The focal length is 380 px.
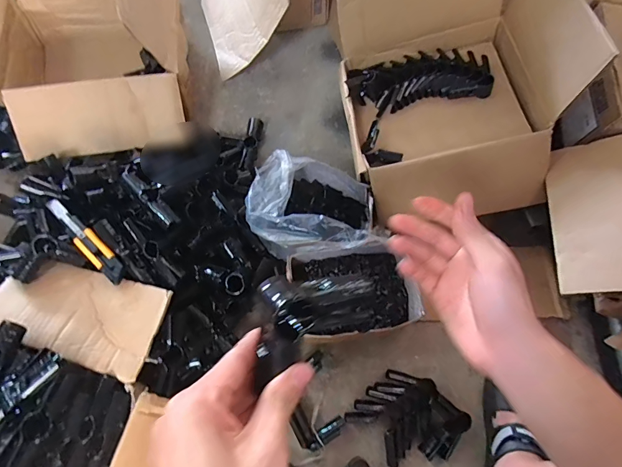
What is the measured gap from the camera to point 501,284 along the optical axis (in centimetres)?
28.7

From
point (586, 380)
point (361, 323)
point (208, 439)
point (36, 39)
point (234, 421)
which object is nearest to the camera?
point (208, 439)

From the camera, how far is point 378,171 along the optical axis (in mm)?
692

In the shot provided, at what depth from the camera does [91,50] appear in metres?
0.980

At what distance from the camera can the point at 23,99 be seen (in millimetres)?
702

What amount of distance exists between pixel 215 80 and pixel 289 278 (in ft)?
1.909

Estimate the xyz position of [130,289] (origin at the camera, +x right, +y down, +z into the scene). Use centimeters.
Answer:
(-28.1, 8.7, 59.7)

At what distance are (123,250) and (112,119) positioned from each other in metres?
0.285

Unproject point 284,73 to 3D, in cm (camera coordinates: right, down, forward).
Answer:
(-6.6, -39.9, 96.0)

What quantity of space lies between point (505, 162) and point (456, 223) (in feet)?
1.370

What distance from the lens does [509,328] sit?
0.292 m

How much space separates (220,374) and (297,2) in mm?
944

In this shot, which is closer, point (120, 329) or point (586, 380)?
point (586, 380)

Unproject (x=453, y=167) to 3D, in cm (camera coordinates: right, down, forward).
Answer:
(25.1, -11.6, 67.6)

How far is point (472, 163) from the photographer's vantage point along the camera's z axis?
2.181 feet

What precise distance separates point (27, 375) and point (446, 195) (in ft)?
2.271

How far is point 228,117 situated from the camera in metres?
0.911

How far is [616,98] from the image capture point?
651 mm

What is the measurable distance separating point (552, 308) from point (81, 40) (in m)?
1.227

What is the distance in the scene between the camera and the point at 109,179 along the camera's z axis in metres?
0.668

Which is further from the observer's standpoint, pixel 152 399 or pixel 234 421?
pixel 152 399

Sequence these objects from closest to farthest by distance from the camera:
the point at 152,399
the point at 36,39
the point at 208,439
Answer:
the point at 208,439, the point at 152,399, the point at 36,39
